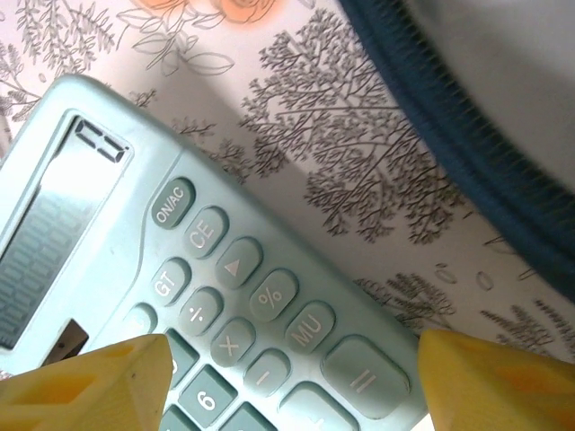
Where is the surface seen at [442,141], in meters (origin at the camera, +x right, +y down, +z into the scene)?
(0.044, -0.021, 0.100)

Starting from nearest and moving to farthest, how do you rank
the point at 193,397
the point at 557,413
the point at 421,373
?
the point at 557,413 → the point at 421,373 → the point at 193,397

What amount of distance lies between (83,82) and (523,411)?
0.419 ft

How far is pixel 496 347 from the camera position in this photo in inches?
3.05

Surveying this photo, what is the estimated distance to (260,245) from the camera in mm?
105

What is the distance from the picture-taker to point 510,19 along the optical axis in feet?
0.31

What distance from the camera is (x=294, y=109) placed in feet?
0.40

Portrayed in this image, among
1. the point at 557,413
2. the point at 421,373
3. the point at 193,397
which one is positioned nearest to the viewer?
the point at 557,413

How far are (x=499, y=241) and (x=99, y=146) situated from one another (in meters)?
0.12

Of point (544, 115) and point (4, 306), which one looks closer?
point (544, 115)

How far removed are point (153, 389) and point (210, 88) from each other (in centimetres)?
10.3

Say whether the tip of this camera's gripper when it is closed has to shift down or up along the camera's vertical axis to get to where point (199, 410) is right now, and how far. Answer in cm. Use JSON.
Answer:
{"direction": "down", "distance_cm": 2.8}

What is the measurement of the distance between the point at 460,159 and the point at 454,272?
33 millimetres

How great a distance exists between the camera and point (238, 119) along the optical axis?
0.13 metres

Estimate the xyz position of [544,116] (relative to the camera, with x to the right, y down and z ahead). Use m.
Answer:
(0.068, -0.027, 0.093)

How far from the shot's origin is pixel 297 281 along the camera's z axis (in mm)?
104

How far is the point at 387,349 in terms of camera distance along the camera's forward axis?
100mm

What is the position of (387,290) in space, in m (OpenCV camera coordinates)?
(0.031, 0.024, 0.110)

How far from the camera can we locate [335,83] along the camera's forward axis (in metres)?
0.12

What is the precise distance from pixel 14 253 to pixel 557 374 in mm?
156

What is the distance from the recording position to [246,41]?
0.415 feet

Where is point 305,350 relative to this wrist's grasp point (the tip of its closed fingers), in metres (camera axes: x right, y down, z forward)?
(0.003, 0.005, 0.012)

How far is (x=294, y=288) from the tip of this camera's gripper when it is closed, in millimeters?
18

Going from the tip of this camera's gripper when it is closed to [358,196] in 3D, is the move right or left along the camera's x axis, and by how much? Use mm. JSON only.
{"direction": "right", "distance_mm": 21}

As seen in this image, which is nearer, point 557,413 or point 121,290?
point 557,413

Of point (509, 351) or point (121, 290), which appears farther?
point (121, 290)

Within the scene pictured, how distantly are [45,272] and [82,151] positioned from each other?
0.05m
